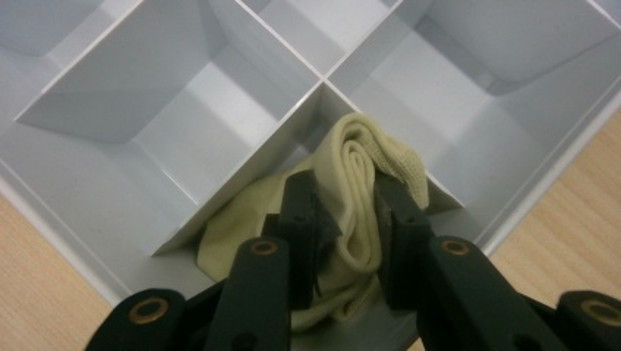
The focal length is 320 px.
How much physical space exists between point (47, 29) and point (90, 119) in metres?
0.064

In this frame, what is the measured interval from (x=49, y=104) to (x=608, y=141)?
24.4cm

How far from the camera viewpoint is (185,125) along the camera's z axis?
6.18 inches

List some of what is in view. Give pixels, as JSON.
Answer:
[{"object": "rolled pale-yellow cloth", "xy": [366, 182]}]

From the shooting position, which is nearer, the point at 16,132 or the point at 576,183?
the point at 16,132

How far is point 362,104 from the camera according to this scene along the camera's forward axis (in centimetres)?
15.7

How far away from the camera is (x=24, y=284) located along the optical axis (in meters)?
0.151

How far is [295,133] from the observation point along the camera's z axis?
0.116m

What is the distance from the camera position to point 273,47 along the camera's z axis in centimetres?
11.4

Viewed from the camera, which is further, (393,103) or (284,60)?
(393,103)

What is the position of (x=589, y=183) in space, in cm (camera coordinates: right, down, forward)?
(13.8, 0.4, 15.6)

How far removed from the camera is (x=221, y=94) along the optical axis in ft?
0.520

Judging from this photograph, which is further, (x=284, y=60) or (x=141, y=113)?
(x=141, y=113)

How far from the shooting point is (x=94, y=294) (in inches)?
5.92

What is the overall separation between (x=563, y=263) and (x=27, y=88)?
25.5 cm

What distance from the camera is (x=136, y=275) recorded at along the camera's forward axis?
86mm

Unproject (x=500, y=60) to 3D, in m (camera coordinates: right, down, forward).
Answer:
(0.088, -0.053, 0.146)

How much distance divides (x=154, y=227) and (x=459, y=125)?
0.142m
